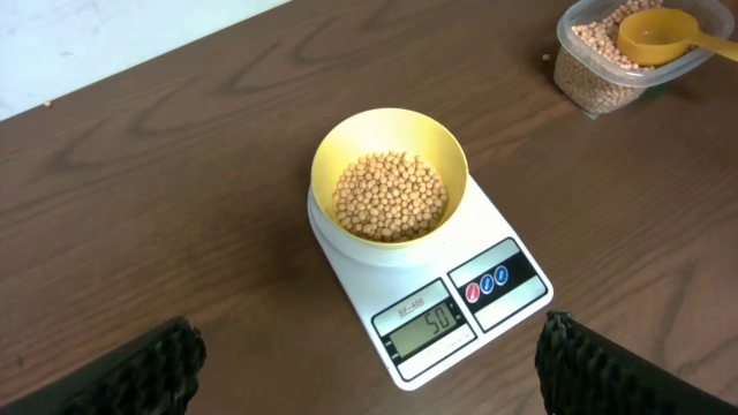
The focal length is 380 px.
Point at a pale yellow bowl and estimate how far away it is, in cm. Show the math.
Pixel: (383, 130)
Opposite edges: (322, 143), (455, 209)
Size in the image = √((455 - 322)² + (209 - 143)²) = 148 px
Real size ≈ 11.8 cm
Distance = focal length · real size / size in the image = 380 · 11.8 / 148 = 30.3 cm
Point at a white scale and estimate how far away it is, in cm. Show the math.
Pixel: (442, 293)
Opposite edges: (348, 297), (498, 213)
Size in the image = √((498 - 348)² + (297 - 213)²) = 172 px
Real size ≈ 15.1 cm
Distance = focal length · real size / size in the image = 380 · 15.1 / 172 = 33.4 cm
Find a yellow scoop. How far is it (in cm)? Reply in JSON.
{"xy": [657, 34], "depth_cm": 37.8}
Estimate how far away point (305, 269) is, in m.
0.34
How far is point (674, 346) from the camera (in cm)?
29.9
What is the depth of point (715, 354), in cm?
29.5
